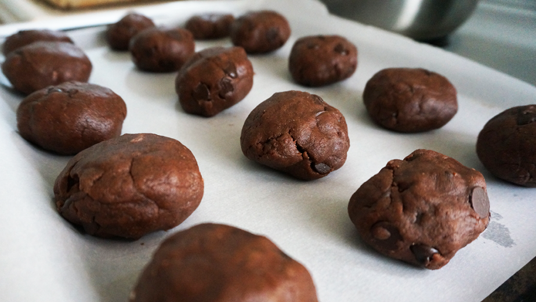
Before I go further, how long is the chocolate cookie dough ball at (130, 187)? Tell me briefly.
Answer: Roughly 4.6 centimeters at its longest.
